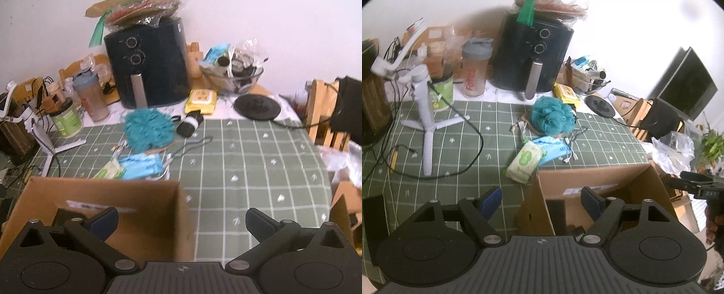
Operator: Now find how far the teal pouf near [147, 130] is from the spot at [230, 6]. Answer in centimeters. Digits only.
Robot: 66.9
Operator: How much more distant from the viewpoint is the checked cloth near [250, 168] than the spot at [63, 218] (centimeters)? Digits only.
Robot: 13.0
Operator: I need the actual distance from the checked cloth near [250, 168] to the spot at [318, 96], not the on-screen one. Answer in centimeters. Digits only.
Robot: 30.6
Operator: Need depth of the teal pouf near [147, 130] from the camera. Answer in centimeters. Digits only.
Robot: 43.5
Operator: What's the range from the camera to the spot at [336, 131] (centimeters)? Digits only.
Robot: 48.4
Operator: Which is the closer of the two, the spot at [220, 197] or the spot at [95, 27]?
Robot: spot at [220, 197]
